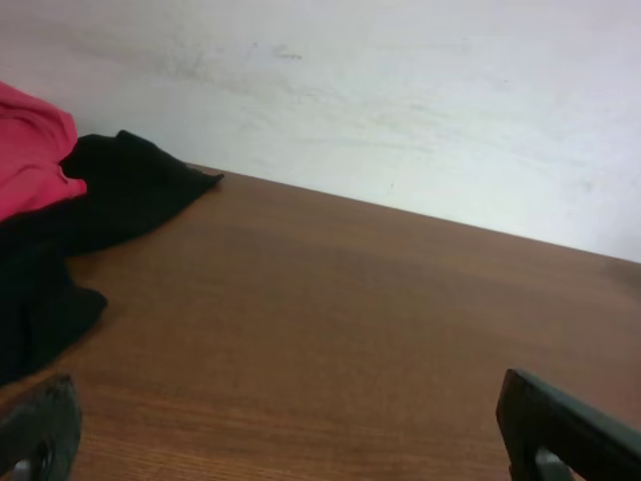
Operator: The black soft cloth @ (x=19, y=305) on the left side of the tool? (Y/N)
Robot: Y
Operator: Give me the range from the camera to the black soft cloth @ (x=19, y=305). Roughly is fine. Spell it out.
Robot: twenty-nine centimetres
